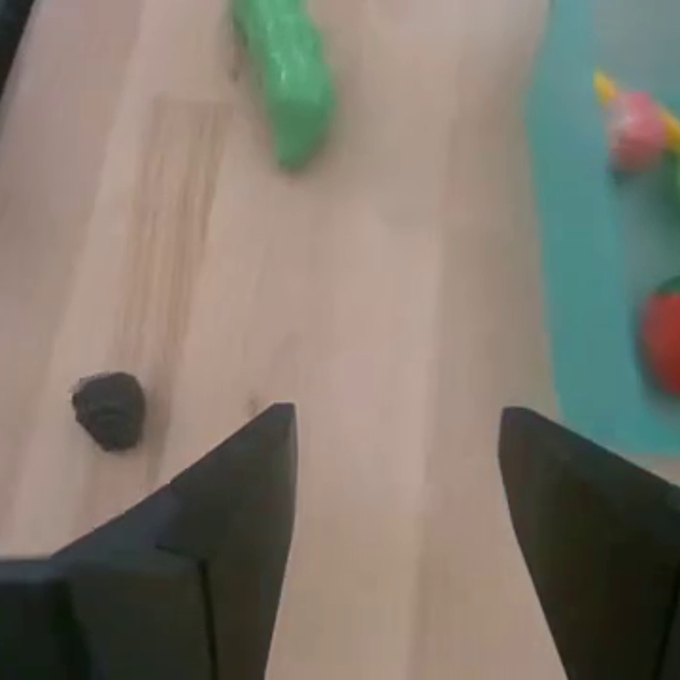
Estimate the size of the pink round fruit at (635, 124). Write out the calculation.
Actual size ≈ 3.2 cm
Edges: (631, 90), (642, 169)
Apparent size = √((642 - 631)² + (169 - 90)²) = 80 px
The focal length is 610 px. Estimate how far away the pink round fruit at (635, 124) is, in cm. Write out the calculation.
Depth = focal length · actual size / apparent size = 610 · 3.2 / 80 = 24.4 cm
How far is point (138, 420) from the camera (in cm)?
20.6
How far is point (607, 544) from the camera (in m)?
0.07
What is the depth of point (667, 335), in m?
0.21
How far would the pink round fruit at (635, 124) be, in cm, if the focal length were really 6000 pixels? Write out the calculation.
Depth = focal length · actual size / apparent size = 6000 · 3.2 / 80 = 240.0 cm
